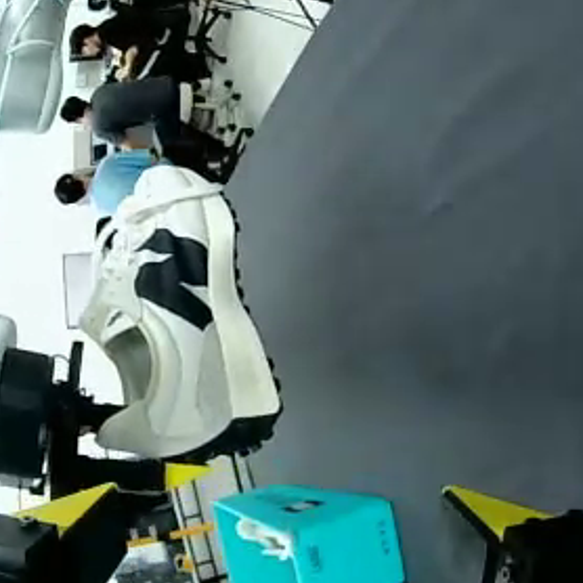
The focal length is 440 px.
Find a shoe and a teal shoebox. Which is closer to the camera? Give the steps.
Shoe: pixel (166, 315), depth ≈ 30.1 cm
Teal shoebox: pixel (311, 552), depth ≈ 49.8 cm
Compare the depths: 30.1 < 49.8
Answer: shoe
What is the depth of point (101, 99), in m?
2.52
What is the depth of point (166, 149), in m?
2.42
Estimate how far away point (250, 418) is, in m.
0.30
